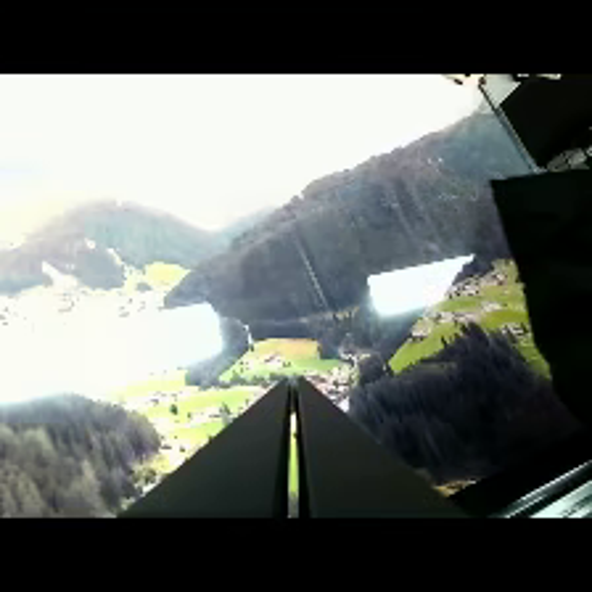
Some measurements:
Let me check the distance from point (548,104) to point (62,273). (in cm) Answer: They're about 214.8cm apart.
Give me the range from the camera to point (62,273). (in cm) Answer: Looks like 66.3cm.
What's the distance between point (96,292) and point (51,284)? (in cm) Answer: Just about 4.6cm.
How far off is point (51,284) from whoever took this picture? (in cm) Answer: It's roughly 65.2cm from the lens.
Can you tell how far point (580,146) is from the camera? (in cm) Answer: 253.2cm, roughly.
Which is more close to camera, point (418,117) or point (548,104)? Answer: Point (418,117).
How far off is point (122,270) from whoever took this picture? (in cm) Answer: It's about 69.6cm away.
